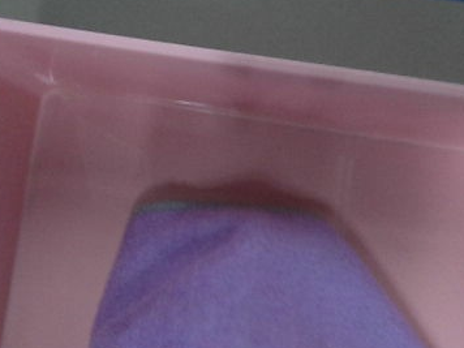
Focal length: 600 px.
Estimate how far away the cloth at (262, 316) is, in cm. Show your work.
Actual size ≈ 13.7 cm
Opposite edges: (98, 316), (402, 316)
Apparent size = 402 - 98 = 304 px
Distance from the camera = focal length · actual size / apparent size = 600 · 13.7 / 304 = 27.0 cm
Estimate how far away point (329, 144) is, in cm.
29.7
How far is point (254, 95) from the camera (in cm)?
25.5
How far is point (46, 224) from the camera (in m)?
0.30
